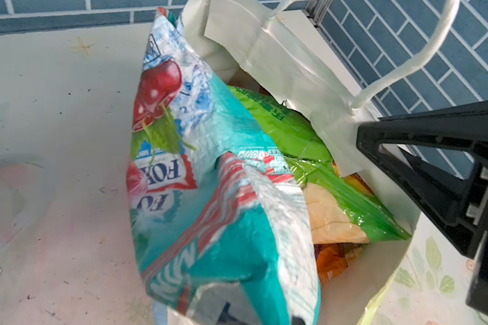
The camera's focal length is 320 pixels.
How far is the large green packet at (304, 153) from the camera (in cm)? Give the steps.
Actual span: about 13.1 cm
Edge pixels: (247, 90), (382, 240)
Span in the image = sqrt((382 - 247)^2 + (240 - 90)^2) = 202 px
Depth = focal length * actual span / span in the image = 320 * 13.1 / 202 = 20.8 cm
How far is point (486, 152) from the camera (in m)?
0.132
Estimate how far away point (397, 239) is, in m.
0.211
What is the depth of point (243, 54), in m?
0.208
